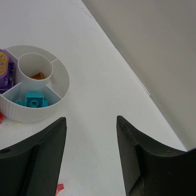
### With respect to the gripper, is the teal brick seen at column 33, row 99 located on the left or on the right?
left

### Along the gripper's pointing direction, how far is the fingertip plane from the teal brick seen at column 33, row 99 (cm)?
10.6

